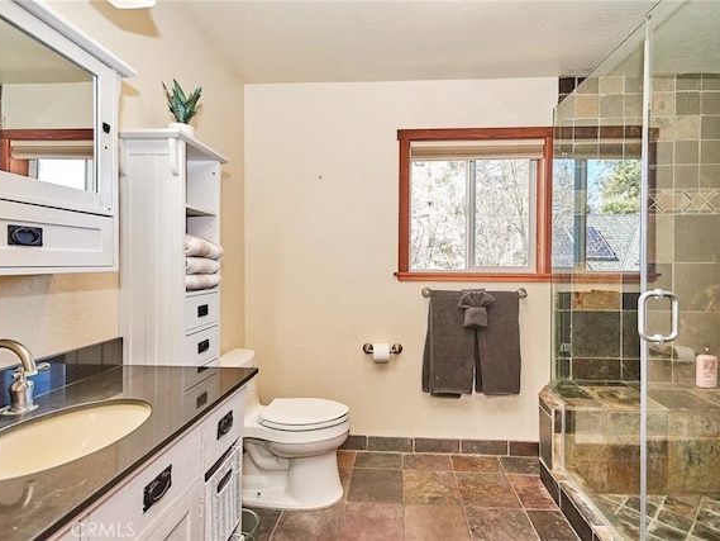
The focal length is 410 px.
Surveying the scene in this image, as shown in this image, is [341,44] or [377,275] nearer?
[341,44]

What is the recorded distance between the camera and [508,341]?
2.47 metres

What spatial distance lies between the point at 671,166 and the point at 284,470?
246cm

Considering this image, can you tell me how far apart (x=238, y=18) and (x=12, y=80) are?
125cm

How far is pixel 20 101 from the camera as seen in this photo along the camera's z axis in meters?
1.03

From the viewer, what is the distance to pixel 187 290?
5.04 feet

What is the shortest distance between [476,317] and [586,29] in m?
1.58

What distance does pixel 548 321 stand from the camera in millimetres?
2542

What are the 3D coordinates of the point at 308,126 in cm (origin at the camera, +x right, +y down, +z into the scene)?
(-33, -93, 265)

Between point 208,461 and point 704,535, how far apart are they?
80.1 inches

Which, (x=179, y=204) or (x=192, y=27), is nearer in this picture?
(x=179, y=204)

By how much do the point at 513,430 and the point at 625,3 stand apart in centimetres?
233

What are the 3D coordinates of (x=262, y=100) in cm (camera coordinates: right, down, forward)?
(-63, -110, 267)

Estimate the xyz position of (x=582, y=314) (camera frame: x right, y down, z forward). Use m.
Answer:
(1.31, 0.26, 2.41)

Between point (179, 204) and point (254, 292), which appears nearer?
point (179, 204)

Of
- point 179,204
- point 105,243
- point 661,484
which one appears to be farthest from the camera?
point 661,484

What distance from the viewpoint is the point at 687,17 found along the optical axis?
1708mm

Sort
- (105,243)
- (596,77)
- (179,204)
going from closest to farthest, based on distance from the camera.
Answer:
(105,243) → (179,204) → (596,77)

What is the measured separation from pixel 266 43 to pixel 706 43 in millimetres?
2102

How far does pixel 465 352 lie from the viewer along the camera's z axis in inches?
98.1

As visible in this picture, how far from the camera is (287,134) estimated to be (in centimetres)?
266

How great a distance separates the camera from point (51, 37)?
1.04 m

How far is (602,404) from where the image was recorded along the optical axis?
2.14 metres
